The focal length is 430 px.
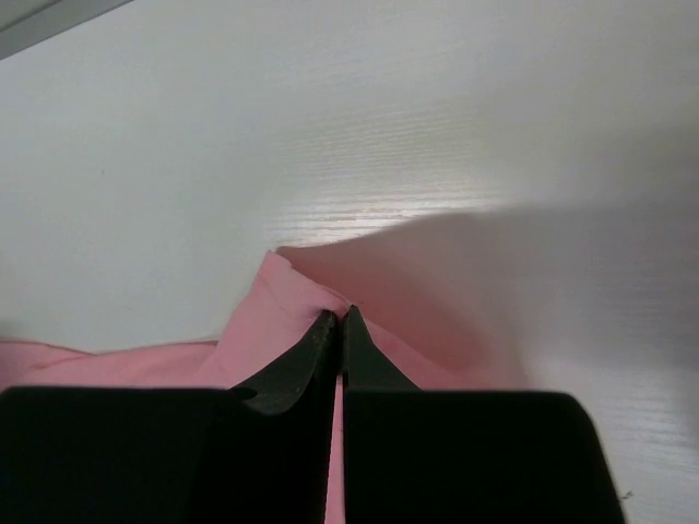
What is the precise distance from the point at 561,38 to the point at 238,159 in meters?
0.188

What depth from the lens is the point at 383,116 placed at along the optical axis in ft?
0.734

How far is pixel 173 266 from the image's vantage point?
12.43 inches

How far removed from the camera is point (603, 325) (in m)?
0.199

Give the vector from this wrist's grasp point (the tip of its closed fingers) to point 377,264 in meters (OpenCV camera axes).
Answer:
(0.016, -0.016, 0.094)

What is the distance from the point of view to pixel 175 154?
0.292 metres

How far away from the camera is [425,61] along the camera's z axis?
209 mm

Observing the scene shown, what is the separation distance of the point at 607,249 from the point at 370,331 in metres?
0.128

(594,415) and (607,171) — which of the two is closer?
(607,171)

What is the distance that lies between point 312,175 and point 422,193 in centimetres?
6.7

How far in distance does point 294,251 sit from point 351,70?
4.29 inches

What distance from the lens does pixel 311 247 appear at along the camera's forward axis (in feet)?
0.851

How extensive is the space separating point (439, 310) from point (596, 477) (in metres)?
0.204

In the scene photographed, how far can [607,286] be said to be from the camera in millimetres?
194

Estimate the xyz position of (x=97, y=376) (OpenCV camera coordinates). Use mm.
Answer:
(-237, 106, 385)

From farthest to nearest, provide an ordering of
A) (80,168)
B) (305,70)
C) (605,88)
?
(80,168), (305,70), (605,88)

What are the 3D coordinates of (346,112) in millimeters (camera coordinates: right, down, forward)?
(-7, -79, 232)

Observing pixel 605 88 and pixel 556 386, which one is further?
pixel 556 386

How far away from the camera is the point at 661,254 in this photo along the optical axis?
0.183 metres

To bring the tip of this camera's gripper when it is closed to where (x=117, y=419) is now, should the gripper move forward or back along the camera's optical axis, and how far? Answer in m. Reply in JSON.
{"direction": "back", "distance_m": 0.117}

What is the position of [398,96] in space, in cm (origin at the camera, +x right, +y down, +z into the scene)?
(2.0, -8.3, 21.9)

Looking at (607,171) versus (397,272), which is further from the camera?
(397,272)

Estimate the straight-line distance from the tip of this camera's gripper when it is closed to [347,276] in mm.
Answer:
103

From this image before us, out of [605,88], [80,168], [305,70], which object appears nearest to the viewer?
[605,88]

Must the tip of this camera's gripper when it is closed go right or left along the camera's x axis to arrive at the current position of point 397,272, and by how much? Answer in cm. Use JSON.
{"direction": "right", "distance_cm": 2.7}

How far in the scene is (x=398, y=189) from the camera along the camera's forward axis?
22.9 centimetres

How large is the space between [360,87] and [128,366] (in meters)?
0.301
